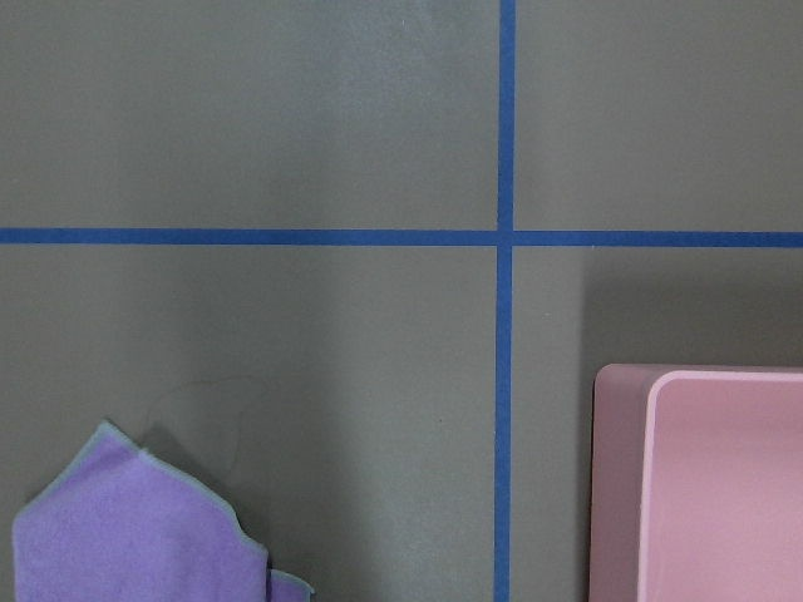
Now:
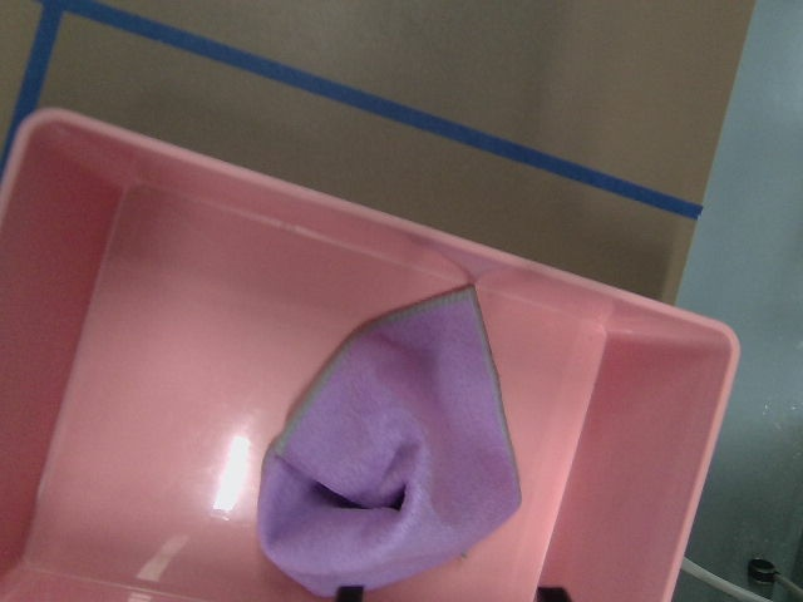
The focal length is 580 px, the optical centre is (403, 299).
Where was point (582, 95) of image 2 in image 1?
out of view
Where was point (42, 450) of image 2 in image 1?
out of view
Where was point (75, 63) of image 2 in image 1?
[532, 283]
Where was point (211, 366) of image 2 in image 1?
[706, 506]
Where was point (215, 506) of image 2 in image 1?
out of view
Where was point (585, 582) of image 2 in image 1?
out of view
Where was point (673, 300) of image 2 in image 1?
out of view
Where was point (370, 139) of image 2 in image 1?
[788, 270]
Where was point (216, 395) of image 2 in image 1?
[716, 530]
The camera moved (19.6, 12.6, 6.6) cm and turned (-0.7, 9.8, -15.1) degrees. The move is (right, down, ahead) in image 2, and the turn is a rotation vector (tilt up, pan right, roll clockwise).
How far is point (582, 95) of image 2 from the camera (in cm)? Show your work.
Match in image 1: out of view, so can't triangulate
Depth ~ 35.8 cm
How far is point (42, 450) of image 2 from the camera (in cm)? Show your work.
Match in image 1: out of view, so can't triangulate
Depth ~ 30.5 cm
